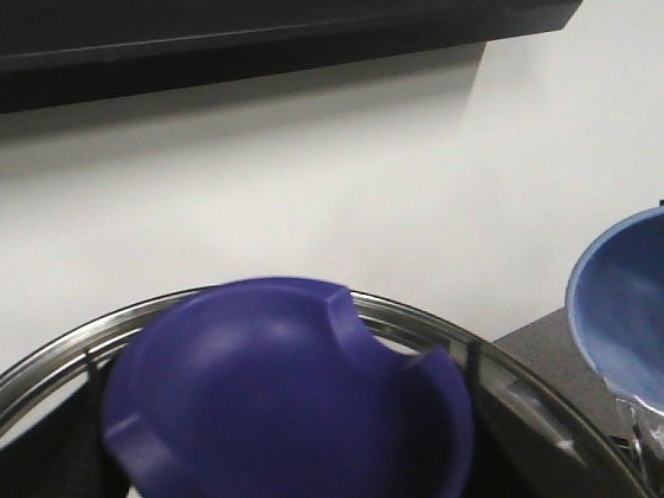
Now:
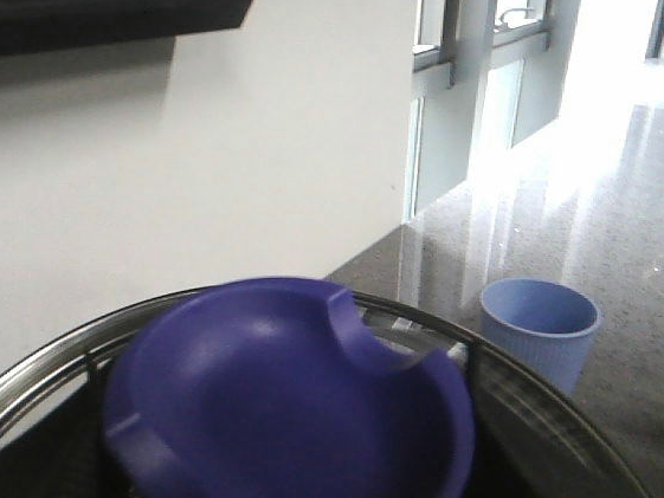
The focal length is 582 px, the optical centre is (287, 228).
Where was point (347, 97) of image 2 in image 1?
[647, 104]
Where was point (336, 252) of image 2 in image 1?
hidden
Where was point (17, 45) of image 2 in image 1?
[378, 50]
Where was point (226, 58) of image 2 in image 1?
[529, 61]
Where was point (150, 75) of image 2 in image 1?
[459, 77]
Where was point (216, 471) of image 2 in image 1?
on the gripper
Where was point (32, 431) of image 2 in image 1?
on the gripper
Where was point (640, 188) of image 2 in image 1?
out of view
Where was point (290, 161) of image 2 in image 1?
[576, 168]
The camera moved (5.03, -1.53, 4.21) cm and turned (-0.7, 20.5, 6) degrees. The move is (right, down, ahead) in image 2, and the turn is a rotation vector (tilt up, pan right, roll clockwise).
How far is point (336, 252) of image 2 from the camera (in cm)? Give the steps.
In image 1: hidden, so can't triangulate
Estimated depth: about 68.0 cm
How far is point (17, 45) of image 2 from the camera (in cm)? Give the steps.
In image 1: (378, 50)
Lens distortion: small
Corrected for the turn = (378, 50) rotated by (0.7, -20.5, -6) degrees = (148, 42)
Parallax in x = 148 - 17 = 131 px
Pixels from centre = 148 - 287 = -139 px
Depth = (focal length * move right - pixels from centre * move ahead) / parallax = (582 * 5.03 - (-139) * 4.21) / 131 = (2927.46 - (-585.19)) / 131 = 3512.65 / 131 = 26.8 cm
